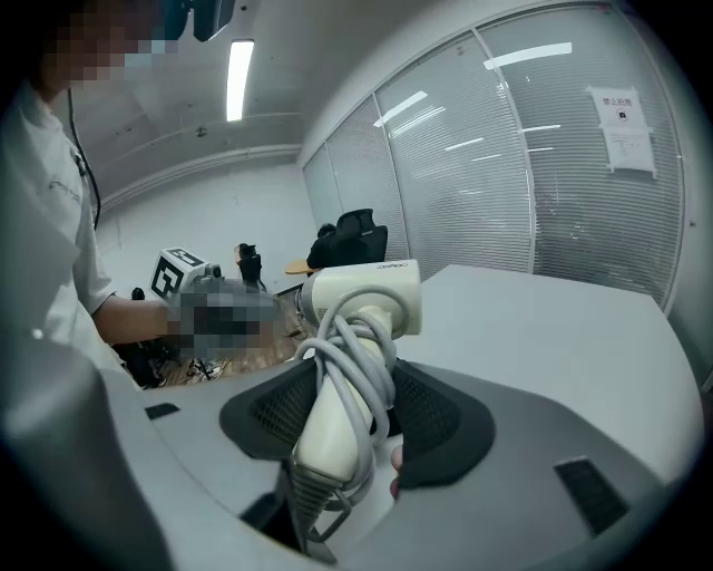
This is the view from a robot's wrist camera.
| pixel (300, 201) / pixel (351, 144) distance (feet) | 6 |
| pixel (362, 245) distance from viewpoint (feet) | 4 |
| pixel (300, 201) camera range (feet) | 10 |
